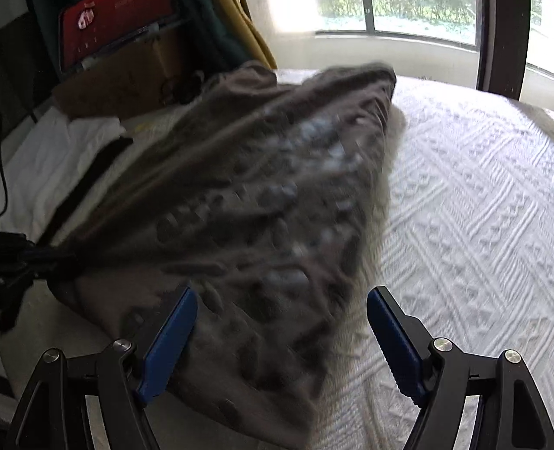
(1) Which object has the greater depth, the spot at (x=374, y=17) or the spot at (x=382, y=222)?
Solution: the spot at (x=374, y=17)
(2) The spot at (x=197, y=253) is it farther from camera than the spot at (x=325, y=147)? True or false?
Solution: false
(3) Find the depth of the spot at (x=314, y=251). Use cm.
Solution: 14.4 centimetres
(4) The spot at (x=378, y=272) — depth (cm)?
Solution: 15.1 centimetres
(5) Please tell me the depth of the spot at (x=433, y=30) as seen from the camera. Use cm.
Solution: 113.0 centimetres
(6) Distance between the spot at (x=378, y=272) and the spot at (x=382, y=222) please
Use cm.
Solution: 3.9 centimetres
